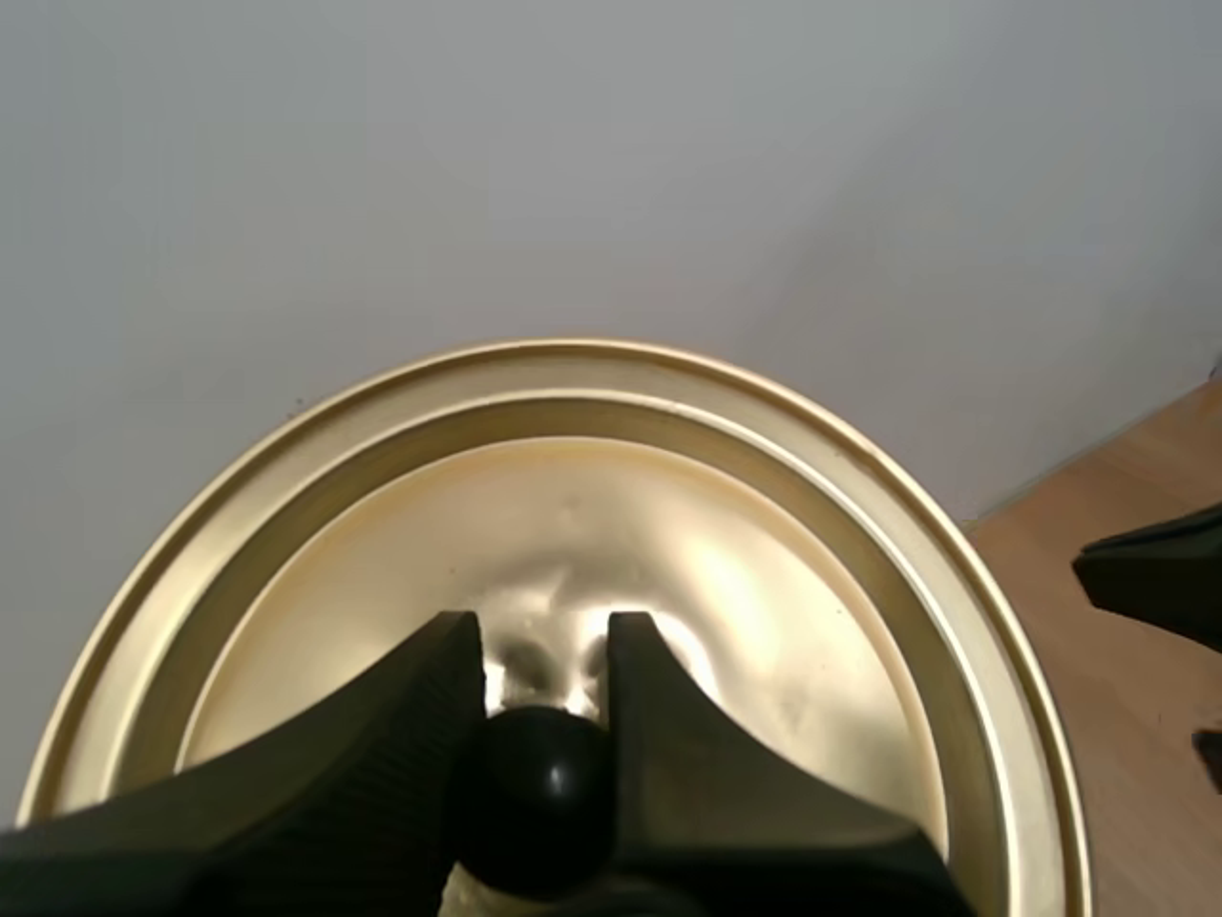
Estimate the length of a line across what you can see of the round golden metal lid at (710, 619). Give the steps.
True size ≈ 15.4 cm
Opposite edges: (140, 564), (1029, 650)
Size in pixels = √((1029 − 140)² + (650 − 564)²) = 893 px
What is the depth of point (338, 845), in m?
0.071
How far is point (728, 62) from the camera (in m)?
0.249
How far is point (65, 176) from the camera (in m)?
0.181
